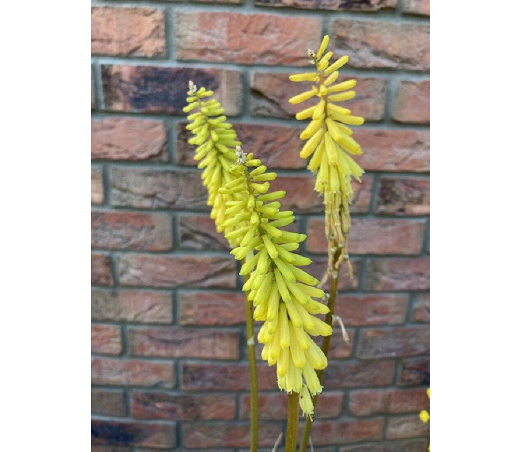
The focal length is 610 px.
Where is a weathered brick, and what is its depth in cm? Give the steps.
Pixel: (245, 38)
Opposite edges: (175, 35), (319, 40)
Apparent size = √((319 - 175)² + (40 - 35)²) = 144 px
Real size ≈ 21.0 cm
Distance from the camera = focal length × real size / apparent size = 610 × 21.0 / 144 = 89.0 cm
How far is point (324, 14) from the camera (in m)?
0.89
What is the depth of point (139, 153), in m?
0.94
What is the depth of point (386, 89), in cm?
93.0
